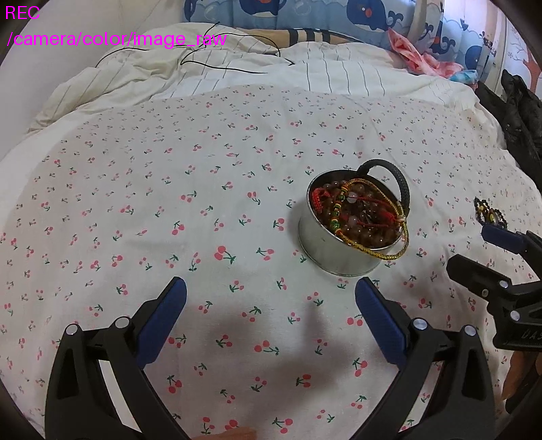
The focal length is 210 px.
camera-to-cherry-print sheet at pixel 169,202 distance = 215 mm.
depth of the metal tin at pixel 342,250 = 154 mm.
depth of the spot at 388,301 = 83 mm.
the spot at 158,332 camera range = 74 mm.
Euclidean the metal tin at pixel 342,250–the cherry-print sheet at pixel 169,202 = 185 mm.
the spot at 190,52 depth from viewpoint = 479 mm.
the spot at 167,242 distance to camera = 189 mm.
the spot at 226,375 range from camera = 127 mm.
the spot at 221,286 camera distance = 166 mm.
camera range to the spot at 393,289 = 163 mm.
